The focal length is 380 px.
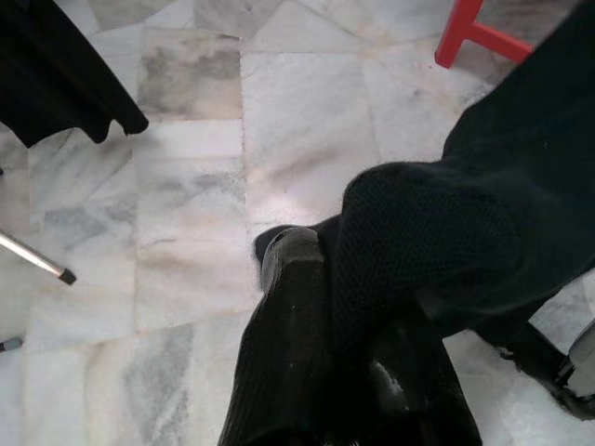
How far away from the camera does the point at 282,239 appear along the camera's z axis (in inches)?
3.07

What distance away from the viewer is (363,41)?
0.97 meters

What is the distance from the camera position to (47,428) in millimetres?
746

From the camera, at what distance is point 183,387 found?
0.73 meters

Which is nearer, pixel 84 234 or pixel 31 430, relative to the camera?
pixel 31 430

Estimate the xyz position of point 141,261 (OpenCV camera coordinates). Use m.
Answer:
(-0.363, 0.085, 0.841)

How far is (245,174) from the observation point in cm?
87.8

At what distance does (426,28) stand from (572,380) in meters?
0.84

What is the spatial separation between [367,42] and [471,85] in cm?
28.5

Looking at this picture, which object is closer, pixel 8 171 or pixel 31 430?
pixel 31 430

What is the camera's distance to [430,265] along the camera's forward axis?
6.0cm

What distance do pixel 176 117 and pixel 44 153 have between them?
39.0cm

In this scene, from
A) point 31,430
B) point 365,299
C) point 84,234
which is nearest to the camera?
point 365,299

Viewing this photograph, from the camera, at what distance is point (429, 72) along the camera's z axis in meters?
0.90

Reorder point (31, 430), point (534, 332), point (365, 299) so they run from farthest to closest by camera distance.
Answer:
1. point (31, 430)
2. point (534, 332)
3. point (365, 299)

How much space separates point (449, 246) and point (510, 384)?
0.72m

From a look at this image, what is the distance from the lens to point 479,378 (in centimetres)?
64.9

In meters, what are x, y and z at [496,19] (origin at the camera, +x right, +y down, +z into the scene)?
(0.487, -0.517, 0.942)

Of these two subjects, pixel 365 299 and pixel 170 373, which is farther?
pixel 170 373

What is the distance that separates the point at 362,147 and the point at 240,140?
0.29 meters

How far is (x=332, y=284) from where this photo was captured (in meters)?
0.06

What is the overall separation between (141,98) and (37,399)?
0.76 m

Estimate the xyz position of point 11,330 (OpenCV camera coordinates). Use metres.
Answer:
(-0.658, 0.240, 0.838)
